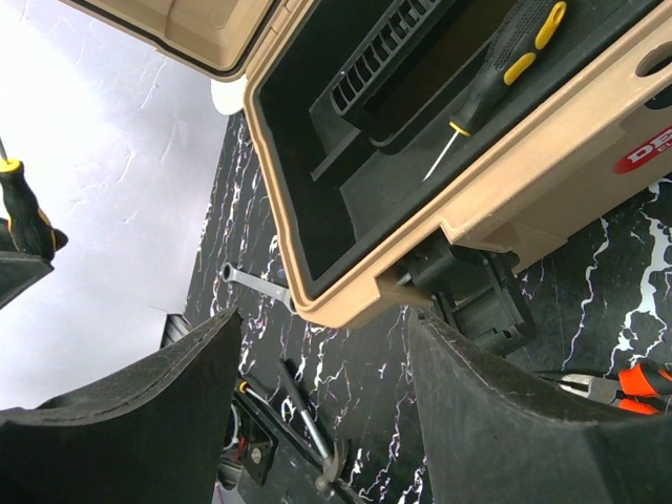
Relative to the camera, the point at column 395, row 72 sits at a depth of 0.269 m.
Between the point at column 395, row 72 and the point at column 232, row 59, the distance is 0.176 m.
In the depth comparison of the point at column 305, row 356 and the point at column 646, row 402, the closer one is the point at column 646, row 402.
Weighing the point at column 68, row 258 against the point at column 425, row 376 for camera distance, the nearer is the point at column 425, row 376.
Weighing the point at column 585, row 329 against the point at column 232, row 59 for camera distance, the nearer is the point at column 585, row 329.
